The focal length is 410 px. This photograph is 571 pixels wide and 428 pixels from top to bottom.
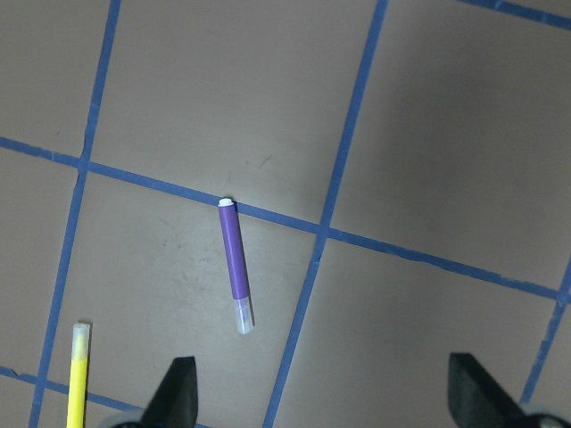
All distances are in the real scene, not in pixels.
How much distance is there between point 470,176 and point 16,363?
0.50m

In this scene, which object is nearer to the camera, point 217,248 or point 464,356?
point 464,356

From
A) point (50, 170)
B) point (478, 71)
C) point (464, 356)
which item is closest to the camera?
point (464, 356)

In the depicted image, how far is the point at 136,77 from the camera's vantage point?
392 mm

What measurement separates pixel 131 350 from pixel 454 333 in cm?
32.8

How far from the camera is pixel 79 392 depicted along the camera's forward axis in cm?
42.9

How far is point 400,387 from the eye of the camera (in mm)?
420

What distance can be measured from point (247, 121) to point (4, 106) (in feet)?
0.78

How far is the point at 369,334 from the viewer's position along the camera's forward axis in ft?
1.36

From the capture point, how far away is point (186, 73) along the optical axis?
1.276 ft

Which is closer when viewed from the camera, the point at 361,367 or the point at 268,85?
the point at 268,85

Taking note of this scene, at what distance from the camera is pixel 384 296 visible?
409 mm

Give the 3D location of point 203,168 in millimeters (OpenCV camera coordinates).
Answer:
(-81, -46, 400)

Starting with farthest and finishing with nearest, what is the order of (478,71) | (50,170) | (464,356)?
(50,170)
(478,71)
(464,356)

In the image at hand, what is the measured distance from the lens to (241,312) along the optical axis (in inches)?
16.10

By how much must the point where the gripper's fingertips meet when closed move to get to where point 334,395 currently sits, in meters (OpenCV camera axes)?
(0.035, 0.127, 0.265)

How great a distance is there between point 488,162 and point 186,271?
12.15 inches

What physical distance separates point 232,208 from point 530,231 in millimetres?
285

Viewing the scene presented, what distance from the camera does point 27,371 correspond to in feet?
1.44

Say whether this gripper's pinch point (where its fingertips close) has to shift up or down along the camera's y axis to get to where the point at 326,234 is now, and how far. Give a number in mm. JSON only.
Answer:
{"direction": "up", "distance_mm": 39}

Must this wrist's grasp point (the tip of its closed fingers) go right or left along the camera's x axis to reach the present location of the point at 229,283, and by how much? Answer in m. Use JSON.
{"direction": "left", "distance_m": 0.071}

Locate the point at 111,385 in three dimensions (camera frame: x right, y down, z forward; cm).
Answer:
(-18.6, 17.9, 43.4)

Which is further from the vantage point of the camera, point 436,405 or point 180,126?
point 436,405

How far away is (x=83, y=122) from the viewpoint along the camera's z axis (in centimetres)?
40.0

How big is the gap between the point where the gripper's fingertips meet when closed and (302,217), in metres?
0.25

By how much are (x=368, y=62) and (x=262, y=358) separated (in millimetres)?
306

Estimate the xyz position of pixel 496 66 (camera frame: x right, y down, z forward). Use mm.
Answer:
(189, -136, 375)
